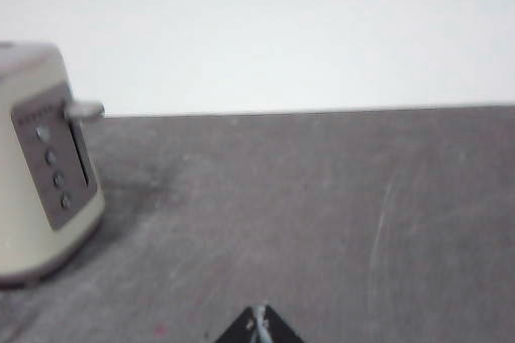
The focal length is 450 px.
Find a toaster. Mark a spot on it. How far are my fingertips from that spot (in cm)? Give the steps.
Where the fingertips would meet: pixel (262, 339), depth ≈ 12.3 cm
Toaster: pixel (3, 156), depth ≈ 33.4 cm
Ahead = object depth − fingertip depth = 33.4 − 12.3 = 21.1 cm
Right of the fingertips ≈ -18.7 cm
Down from the fingertips ≈ -8.3 cm
Total distance = √(ahead² + right² + down²) = √(21.1² + (-18.7)² + (-8.3)²) = 29.4 cm
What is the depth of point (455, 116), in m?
0.683
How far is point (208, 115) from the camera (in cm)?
78.4
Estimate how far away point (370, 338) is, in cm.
31.5
